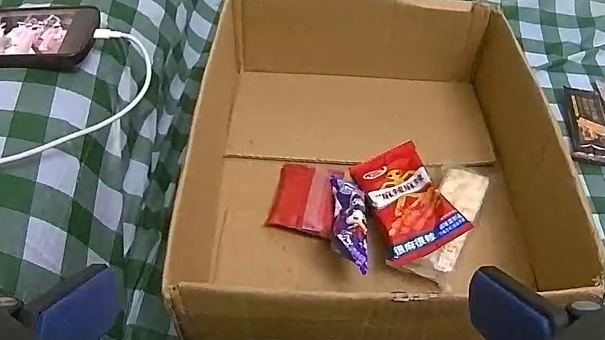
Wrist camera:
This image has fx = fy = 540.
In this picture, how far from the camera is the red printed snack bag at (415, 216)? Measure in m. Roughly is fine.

0.41 m.

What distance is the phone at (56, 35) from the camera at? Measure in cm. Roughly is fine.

41 cm.

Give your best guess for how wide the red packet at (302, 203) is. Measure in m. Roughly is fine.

0.05 m.

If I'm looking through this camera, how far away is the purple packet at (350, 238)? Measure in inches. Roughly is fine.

15 in.

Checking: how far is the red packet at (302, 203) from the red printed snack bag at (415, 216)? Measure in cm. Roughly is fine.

10 cm.

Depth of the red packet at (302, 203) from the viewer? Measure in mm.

451 mm.

